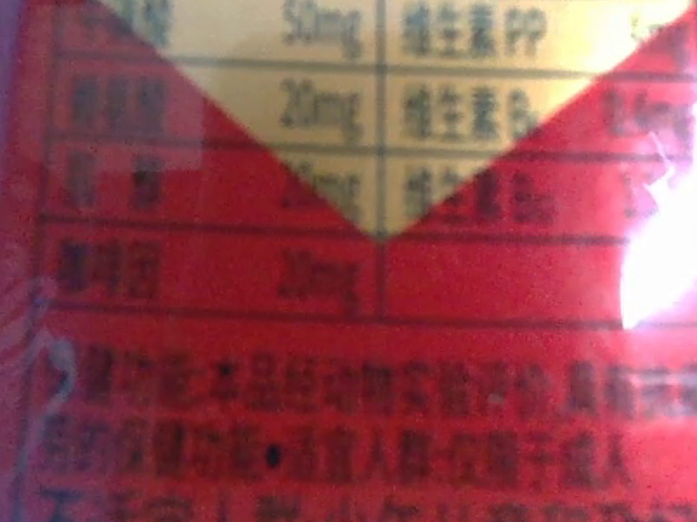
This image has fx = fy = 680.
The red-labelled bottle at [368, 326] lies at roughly 5.4 centimeters from the camera.
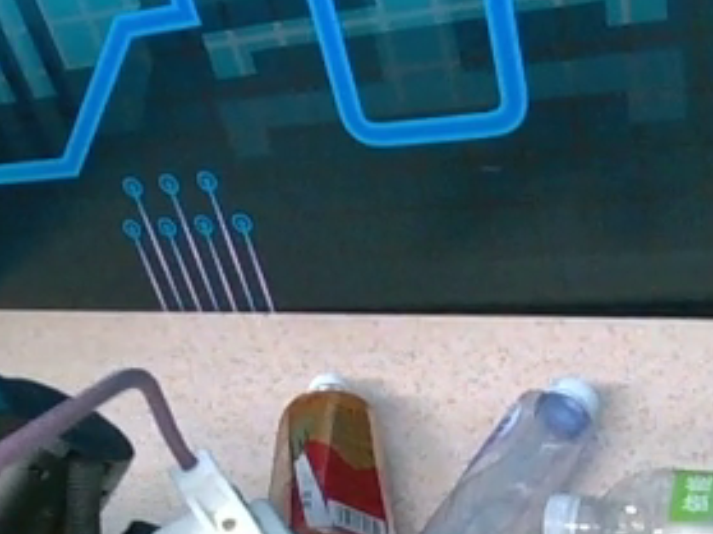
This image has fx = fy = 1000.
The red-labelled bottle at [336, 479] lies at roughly 54.9 centimeters from the camera.
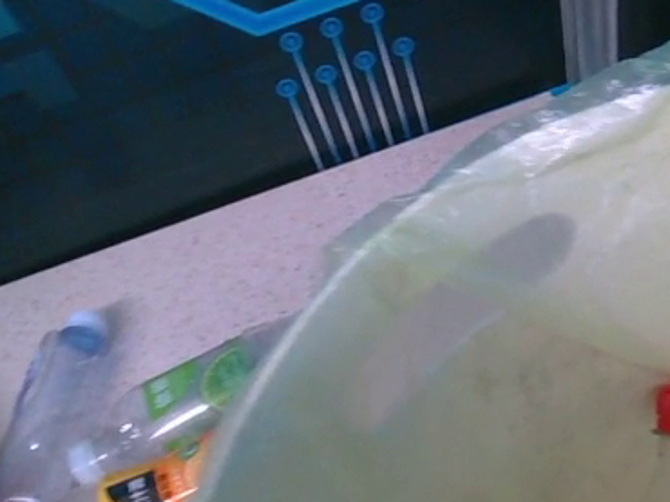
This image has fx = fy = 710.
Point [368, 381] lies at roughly 18.4 centimeters from the camera.
